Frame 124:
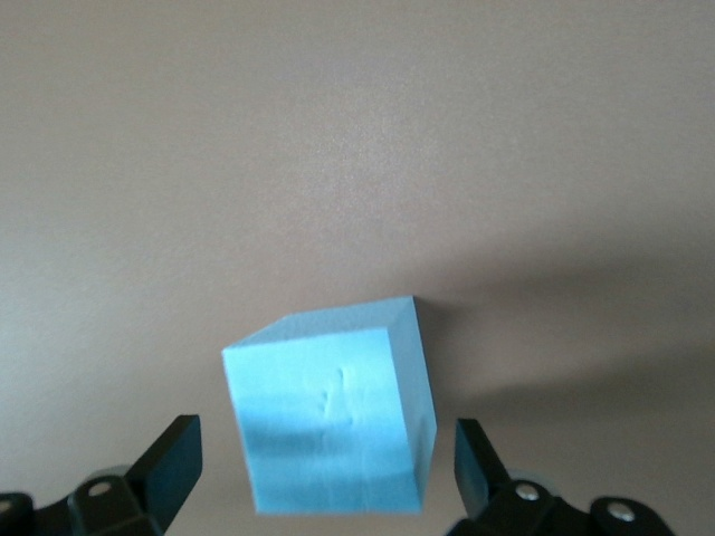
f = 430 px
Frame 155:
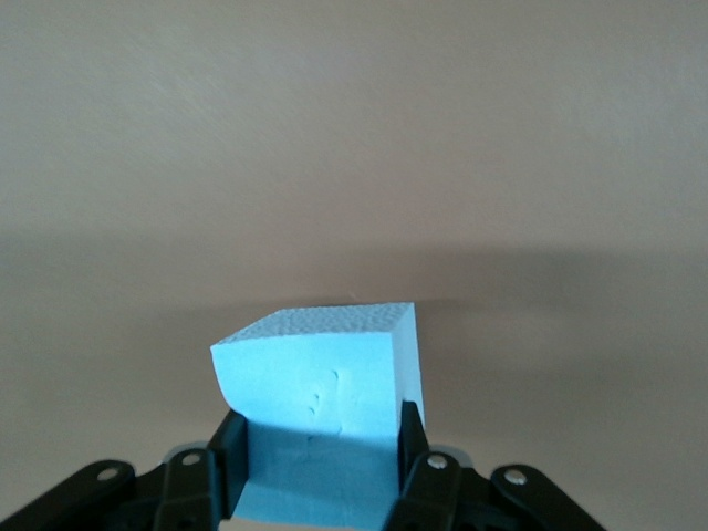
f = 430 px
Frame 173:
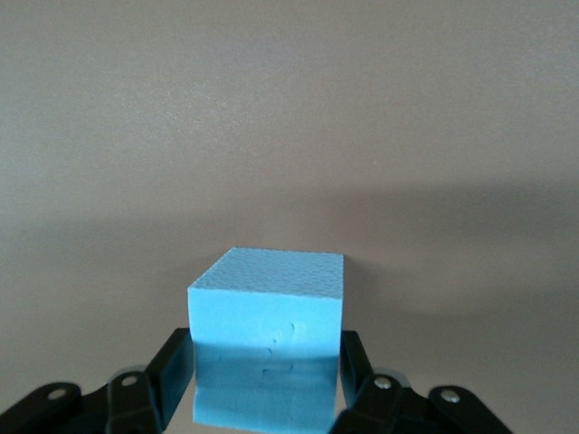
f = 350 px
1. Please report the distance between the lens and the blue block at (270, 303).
In this image, the depth of the blue block at (270, 303) is roughly 132 mm.
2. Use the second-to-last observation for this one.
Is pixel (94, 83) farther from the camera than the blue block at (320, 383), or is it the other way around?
Looking at pixel (94, 83) and the blue block at (320, 383), the one further back is pixel (94, 83).
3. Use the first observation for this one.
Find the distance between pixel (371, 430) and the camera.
Looking through the camera, pixel (371, 430) is about 126 mm away.
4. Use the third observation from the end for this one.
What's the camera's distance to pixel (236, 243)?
The photo places pixel (236, 243) at a depth of 206 mm.
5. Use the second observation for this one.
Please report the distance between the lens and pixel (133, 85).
Relative to the camera, pixel (133, 85) sits at a depth of 199 mm.
